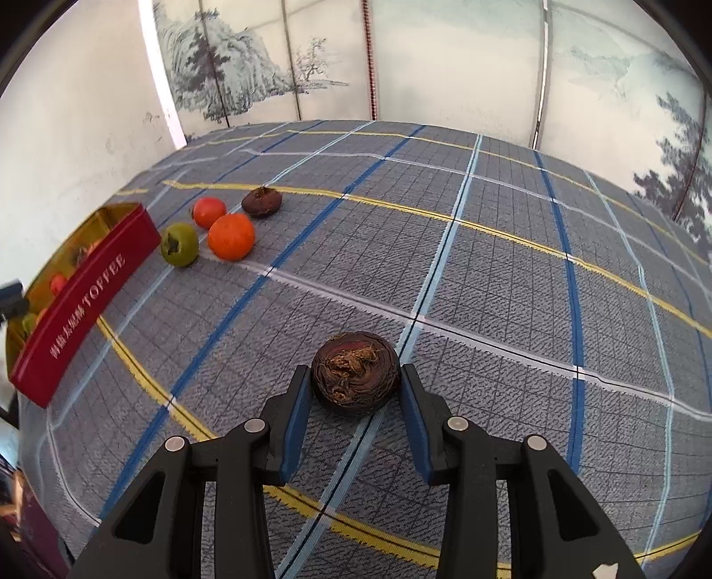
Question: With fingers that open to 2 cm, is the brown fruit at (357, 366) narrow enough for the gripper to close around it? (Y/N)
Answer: N

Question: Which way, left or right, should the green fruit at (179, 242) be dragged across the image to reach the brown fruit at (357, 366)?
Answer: right

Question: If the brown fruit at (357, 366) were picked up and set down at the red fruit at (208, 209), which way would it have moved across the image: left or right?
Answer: left

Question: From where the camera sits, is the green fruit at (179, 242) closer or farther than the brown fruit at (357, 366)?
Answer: farther

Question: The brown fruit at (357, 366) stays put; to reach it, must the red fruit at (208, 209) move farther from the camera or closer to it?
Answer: closer

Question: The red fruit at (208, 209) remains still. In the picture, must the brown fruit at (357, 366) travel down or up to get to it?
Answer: up

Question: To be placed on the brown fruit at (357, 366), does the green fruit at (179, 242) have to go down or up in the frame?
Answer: down

